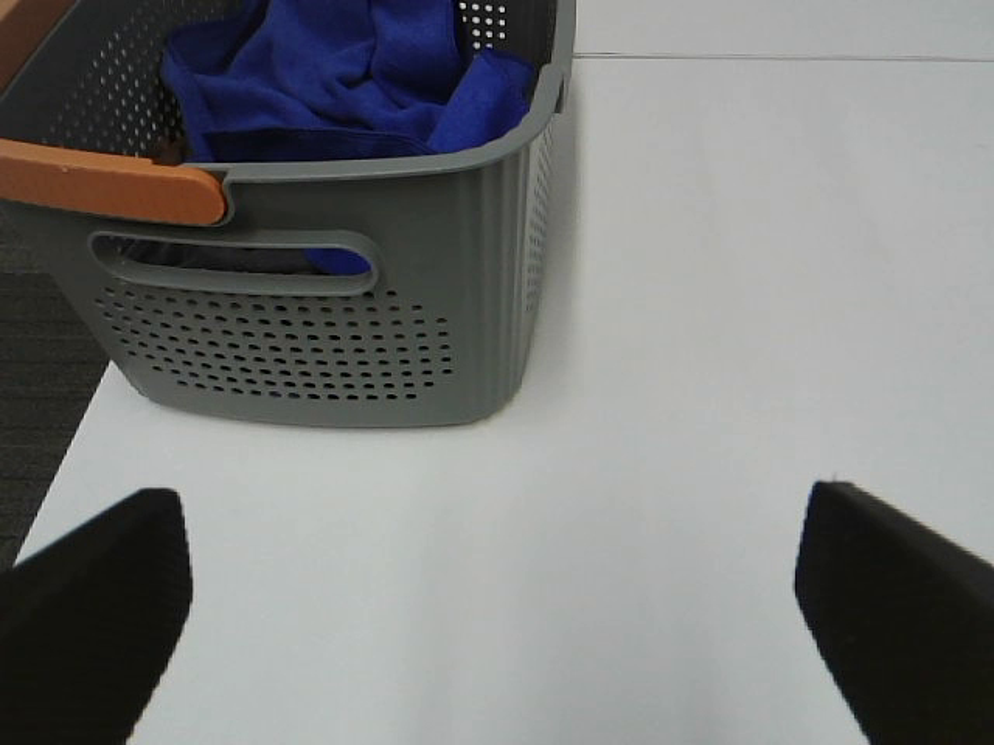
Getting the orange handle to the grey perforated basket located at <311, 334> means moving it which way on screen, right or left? Right
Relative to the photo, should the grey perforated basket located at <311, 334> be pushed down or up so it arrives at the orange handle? Up
